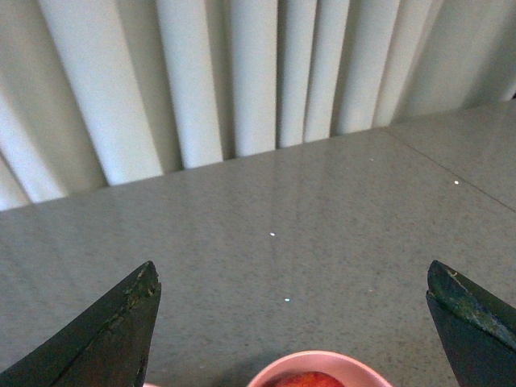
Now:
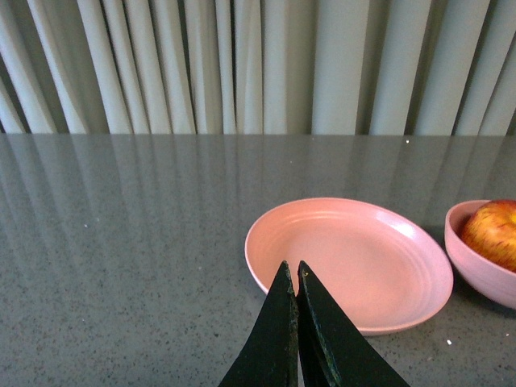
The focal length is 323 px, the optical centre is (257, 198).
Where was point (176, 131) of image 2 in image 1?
out of view
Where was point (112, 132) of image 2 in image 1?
out of view
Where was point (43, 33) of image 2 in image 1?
out of view
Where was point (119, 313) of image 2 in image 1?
out of view
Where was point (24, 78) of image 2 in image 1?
out of view
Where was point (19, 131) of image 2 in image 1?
out of view
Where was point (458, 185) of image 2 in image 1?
[277, 256]
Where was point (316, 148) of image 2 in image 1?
[104, 222]
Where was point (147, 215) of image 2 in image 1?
out of view
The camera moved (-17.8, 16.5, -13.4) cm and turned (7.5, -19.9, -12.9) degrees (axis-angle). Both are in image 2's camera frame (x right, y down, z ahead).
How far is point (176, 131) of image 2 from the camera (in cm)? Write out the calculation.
In image 1: out of view, so can't triangulate
Estimated depth ≈ 70.4 cm
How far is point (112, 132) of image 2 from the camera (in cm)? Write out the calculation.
In image 1: out of view, so can't triangulate
Estimated depth ≈ 70.8 cm
